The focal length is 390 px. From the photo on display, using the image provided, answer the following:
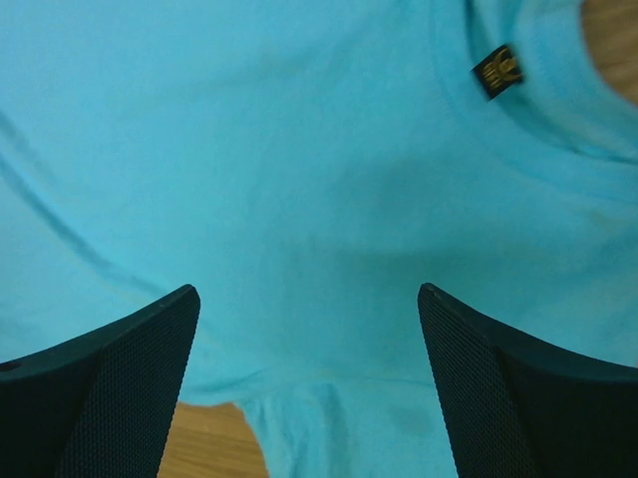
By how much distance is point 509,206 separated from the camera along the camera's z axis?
0.611 feet

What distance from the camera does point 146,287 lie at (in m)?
0.293

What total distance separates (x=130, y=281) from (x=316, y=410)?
0.560 ft

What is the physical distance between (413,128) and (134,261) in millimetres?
223

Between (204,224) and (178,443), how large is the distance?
0.187 m

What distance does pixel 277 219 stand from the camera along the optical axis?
9.37 inches

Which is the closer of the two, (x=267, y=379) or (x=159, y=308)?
(x=159, y=308)

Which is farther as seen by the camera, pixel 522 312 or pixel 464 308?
pixel 522 312

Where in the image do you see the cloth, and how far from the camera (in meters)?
(299, 149), 0.224 meters

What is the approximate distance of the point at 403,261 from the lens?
0.212 metres

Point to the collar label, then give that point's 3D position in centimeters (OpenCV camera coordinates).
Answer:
[495,70], at (6.9, -6.8, 15.3)

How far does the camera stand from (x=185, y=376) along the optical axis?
0.296 meters

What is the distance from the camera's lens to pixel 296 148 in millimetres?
225

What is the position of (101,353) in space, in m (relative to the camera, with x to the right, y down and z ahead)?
(-0.048, 0.025, 0.085)

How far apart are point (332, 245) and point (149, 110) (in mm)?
157

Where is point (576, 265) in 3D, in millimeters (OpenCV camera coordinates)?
(118, 11, 179)

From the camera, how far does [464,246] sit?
0.649 ft

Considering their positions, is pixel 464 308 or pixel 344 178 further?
pixel 344 178

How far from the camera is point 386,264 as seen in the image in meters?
0.216
